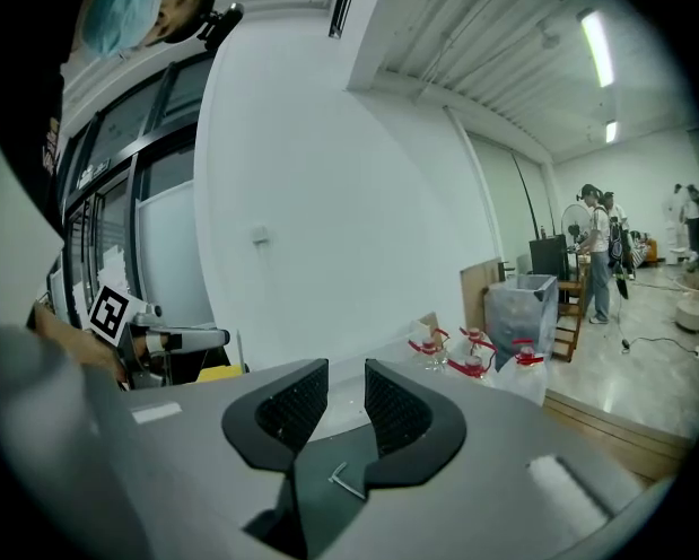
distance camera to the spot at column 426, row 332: 0.893 meters
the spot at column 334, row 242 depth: 0.975 meters
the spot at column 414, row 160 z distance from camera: 1.107 meters
